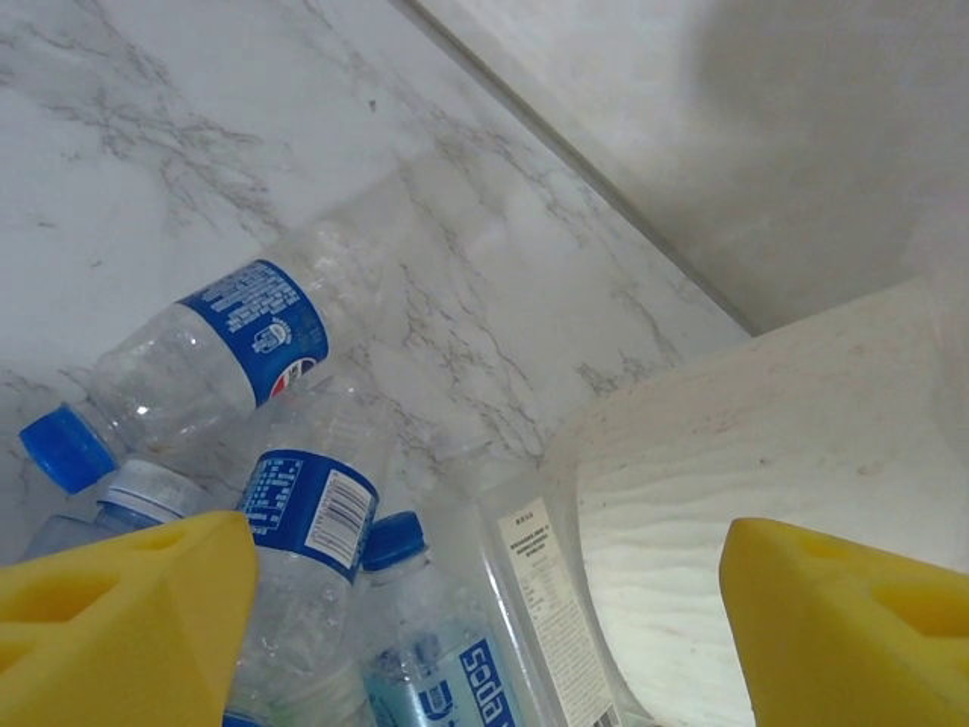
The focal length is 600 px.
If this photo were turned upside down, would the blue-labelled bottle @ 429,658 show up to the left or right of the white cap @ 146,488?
Left
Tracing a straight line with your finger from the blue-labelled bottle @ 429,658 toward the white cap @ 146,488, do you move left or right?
Left
